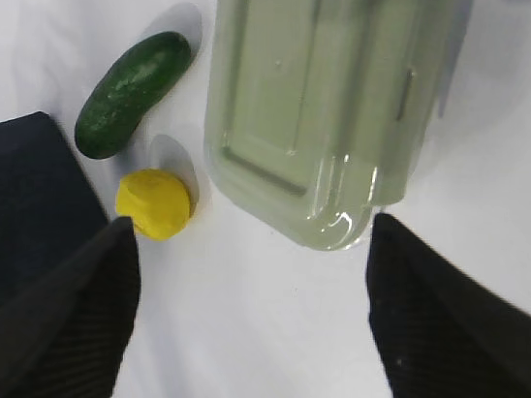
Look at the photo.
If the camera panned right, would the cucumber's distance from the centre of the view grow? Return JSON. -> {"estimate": "yes"}
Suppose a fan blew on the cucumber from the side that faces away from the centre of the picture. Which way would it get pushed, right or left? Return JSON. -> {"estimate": "right"}
